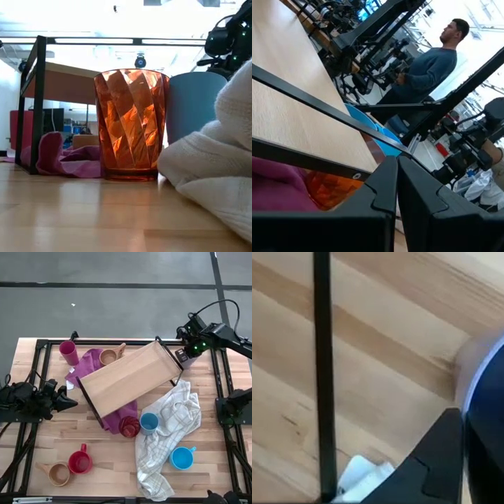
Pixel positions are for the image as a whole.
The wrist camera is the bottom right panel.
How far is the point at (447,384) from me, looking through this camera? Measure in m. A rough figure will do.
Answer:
0.23 m.
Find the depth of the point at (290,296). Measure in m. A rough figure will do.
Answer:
0.25 m.
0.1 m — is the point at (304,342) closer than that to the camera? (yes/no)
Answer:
No.
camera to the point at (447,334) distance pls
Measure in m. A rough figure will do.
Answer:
0.23 m.
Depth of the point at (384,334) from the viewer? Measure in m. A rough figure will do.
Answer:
0.24 m.
